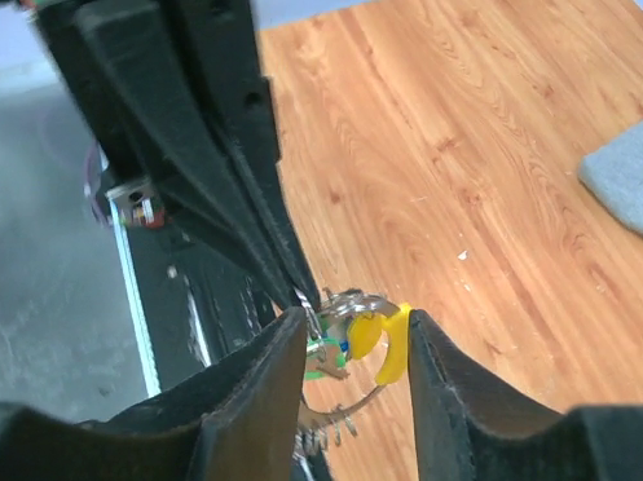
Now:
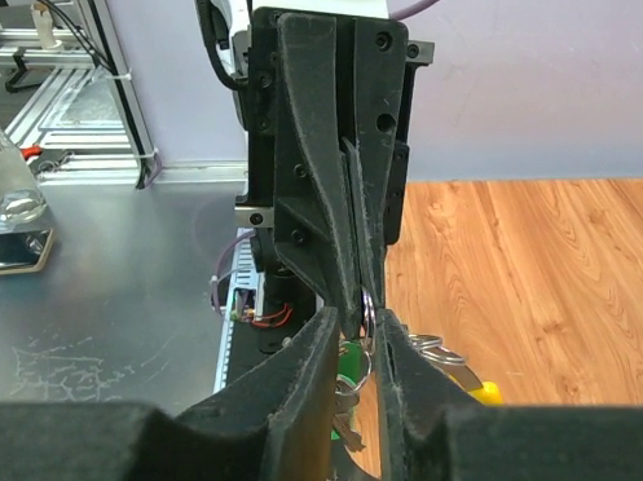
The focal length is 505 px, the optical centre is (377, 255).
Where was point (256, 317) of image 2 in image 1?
[148, 219]
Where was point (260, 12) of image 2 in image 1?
moved
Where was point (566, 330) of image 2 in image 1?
[459, 144]
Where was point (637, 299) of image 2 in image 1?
[520, 95]
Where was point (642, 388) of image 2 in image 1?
[536, 180]
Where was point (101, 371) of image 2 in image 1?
[2, 322]
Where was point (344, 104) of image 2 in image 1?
moved
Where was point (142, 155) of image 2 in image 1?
out of view
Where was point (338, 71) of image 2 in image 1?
moved
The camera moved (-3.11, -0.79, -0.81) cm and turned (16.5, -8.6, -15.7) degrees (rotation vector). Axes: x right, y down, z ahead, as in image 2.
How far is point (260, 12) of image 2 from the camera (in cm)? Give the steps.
Same point in image 1: it moved, so can't triangulate
Depth ≈ 19.0 cm
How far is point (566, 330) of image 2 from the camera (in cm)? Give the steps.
Same point in image 1: (459, 144)
Lens distortion: small
Without the rotation = (459, 144) rotated by (-16.5, 8.6, 15.7) degrees = (545, 326)
Shift in x = 545 - 566 = -21 px
Pixels from centre = 545 - 377 = 168 px
Depth = (focal length × move right - pixels from centre × move ahead) / shift = (505 × (-3.11) - 168 × (-0.81)) / (-21) = (-1570.55 - (-136.08)) / (-21) = -1434.47 / (-21) = 68.3 cm
